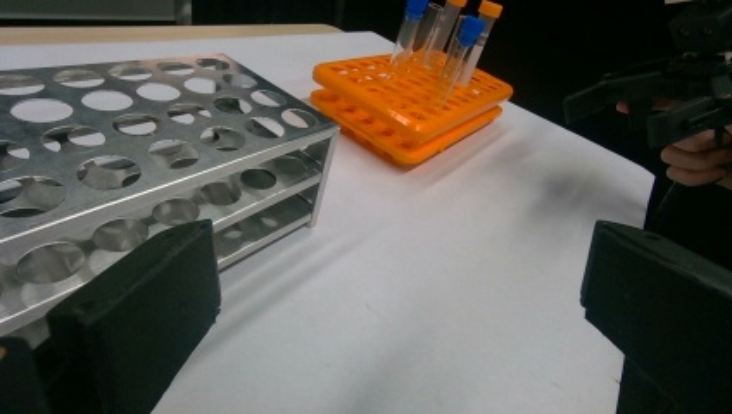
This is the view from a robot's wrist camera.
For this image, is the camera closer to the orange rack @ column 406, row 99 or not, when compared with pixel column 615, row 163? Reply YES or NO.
YES.
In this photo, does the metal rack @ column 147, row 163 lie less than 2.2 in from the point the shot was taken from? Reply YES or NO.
NO.
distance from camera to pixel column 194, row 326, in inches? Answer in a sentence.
From the lens, pixel column 194, row 326 is about 3.1 in away.
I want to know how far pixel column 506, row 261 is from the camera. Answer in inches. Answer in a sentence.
Relative to the camera, pixel column 506, row 261 sits at a depth of 10.8 in.
